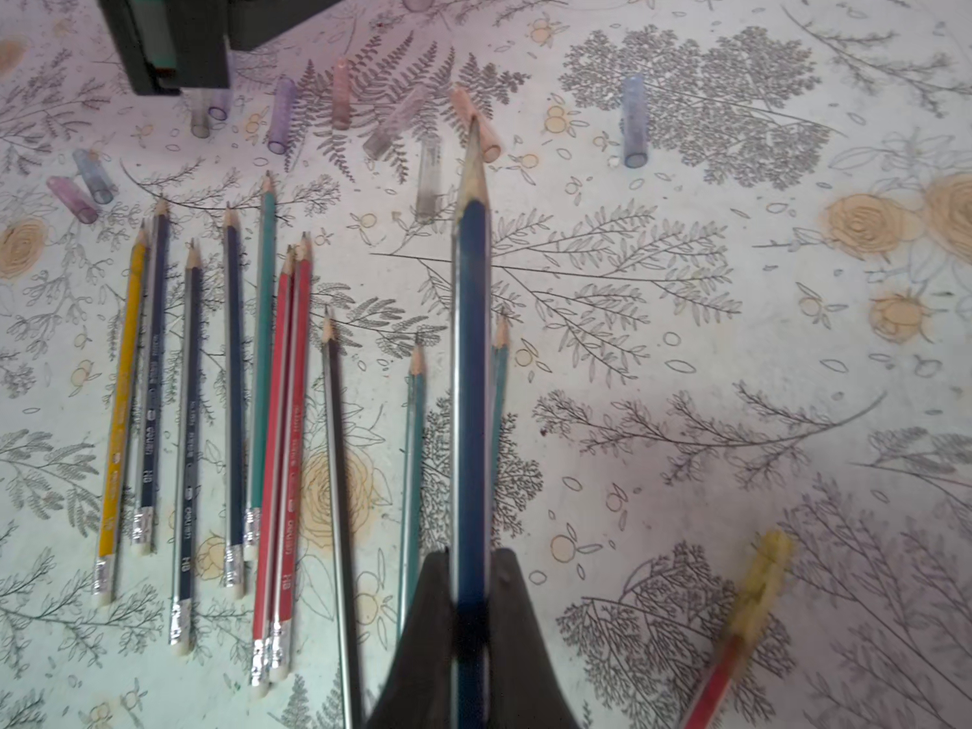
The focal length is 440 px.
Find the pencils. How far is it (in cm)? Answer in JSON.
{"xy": [234, 388], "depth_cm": 20.8}
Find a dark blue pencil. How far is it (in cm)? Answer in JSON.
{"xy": [472, 355], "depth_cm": 9.0}
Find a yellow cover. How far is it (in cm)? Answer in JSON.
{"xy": [766, 573], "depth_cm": 15.3}
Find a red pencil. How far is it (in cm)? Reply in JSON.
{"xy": [722, 665], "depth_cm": 14.8}
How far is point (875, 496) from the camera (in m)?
0.156
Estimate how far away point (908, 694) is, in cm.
13.8
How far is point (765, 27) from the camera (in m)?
0.226
